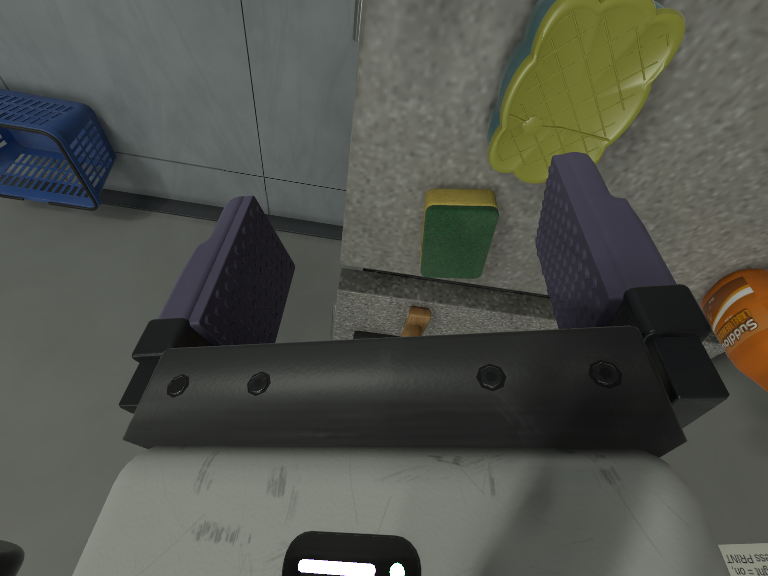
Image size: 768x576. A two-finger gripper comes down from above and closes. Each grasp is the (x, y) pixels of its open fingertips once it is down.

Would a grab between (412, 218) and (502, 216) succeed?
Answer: Yes

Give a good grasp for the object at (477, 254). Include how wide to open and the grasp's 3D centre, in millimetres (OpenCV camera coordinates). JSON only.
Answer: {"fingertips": [[411, 229], [496, 231]], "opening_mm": 86, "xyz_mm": [71, -59, 366]}

